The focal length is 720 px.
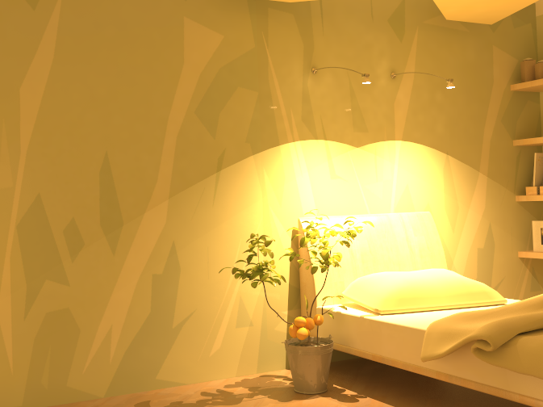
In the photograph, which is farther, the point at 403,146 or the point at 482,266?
the point at 482,266

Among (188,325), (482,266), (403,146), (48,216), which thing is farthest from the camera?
(482,266)

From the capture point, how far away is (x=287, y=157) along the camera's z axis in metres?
4.31

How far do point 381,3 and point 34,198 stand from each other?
257 centimetres

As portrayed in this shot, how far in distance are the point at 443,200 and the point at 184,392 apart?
2227mm

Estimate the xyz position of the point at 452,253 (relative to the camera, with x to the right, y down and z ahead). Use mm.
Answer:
(1221, 334, 4966)

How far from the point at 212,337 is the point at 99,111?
1.41 m

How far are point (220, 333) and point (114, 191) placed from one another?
101 cm

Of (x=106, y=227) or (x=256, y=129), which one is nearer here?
(x=106, y=227)

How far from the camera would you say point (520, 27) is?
5340 mm

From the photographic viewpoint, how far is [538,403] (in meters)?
2.84

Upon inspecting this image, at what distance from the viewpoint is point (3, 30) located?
3.48 m

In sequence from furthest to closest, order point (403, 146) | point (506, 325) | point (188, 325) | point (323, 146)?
1. point (403, 146)
2. point (323, 146)
3. point (188, 325)
4. point (506, 325)

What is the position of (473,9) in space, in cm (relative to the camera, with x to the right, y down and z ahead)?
(126, -122, 454)

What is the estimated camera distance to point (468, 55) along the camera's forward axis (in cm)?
508

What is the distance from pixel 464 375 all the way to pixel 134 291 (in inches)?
67.4

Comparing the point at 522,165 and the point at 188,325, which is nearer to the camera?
the point at 188,325

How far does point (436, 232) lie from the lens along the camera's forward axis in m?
4.74

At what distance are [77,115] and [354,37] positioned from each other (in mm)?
1893

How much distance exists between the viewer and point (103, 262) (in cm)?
373

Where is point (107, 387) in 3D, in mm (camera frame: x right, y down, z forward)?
(-859, 963, 3736)

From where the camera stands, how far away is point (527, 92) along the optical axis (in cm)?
536

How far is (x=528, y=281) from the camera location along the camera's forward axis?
17.5ft
